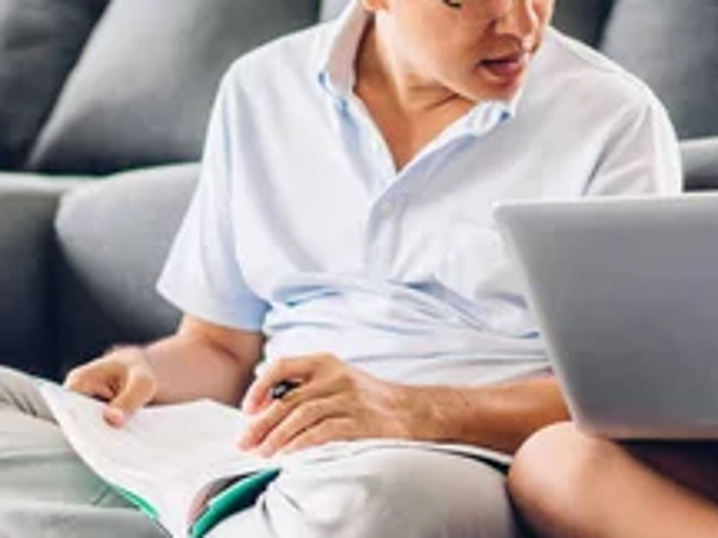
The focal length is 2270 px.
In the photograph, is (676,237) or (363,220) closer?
(676,237)

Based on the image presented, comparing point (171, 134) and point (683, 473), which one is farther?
point (171, 134)

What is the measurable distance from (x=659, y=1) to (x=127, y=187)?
2.28ft

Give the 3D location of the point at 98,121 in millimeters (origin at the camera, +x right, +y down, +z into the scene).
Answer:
(-352, -201, 3092)

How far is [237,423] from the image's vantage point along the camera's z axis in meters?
1.94

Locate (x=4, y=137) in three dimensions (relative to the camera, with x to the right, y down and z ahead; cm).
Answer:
(-49, -18, 318)

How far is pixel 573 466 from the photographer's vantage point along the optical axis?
171 centimetres

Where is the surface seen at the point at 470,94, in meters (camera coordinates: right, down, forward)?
(0.09, -0.15, 1.90)

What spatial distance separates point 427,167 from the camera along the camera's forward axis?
1.92m

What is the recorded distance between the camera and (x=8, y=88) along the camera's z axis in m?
3.20

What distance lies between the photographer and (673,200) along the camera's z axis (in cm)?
149

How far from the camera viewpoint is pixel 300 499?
1671mm

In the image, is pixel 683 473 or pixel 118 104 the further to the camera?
pixel 118 104

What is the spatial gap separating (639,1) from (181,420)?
43.1 inches

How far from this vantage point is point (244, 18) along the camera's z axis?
3.13 meters

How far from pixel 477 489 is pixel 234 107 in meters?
0.51

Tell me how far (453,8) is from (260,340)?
0.41m

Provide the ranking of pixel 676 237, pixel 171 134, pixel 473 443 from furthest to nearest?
pixel 171 134
pixel 473 443
pixel 676 237

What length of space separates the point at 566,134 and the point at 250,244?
0.31 metres

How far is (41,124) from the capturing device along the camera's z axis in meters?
3.20

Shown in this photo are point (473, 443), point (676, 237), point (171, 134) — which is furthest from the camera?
point (171, 134)

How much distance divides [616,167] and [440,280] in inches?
6.9

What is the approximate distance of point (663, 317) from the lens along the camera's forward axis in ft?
5.13
